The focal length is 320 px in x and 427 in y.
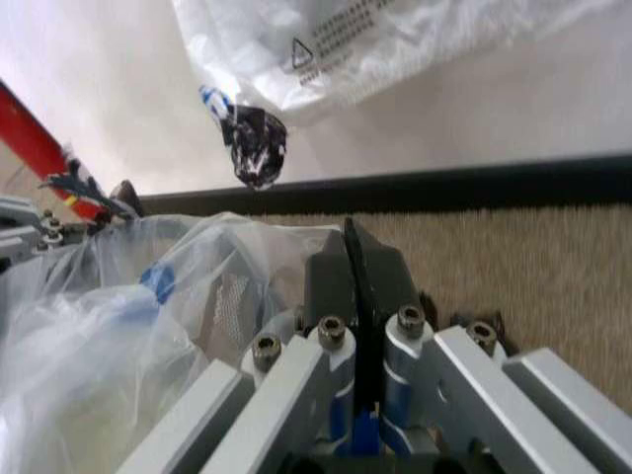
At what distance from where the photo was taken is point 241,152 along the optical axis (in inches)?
12.13

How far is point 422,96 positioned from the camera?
33.7 cm

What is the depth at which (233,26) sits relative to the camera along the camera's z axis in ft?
0.871

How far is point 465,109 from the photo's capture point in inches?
12.90

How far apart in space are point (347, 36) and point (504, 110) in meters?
0.180

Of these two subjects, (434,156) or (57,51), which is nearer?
(434,156)

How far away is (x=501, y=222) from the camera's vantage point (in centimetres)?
37.3

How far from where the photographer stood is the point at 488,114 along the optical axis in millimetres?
322

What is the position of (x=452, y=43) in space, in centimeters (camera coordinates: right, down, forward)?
(10.1, -10.3, 22.6)

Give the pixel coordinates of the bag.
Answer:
(129, 337)

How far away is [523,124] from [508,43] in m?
0.128

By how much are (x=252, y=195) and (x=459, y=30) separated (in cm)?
39.6

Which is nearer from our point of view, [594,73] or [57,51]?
[594,73]

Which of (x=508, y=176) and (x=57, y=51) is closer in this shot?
(x=508, y=176)

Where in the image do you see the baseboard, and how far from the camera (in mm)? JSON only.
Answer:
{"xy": [444, 182], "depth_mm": 385}

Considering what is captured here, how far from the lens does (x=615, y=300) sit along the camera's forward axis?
29.0 cm

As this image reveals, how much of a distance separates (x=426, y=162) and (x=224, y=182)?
0.346 metres

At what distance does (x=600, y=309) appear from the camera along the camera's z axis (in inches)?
11.47

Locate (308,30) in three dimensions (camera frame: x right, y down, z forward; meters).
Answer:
(-0.002, -0.120, 0.246)
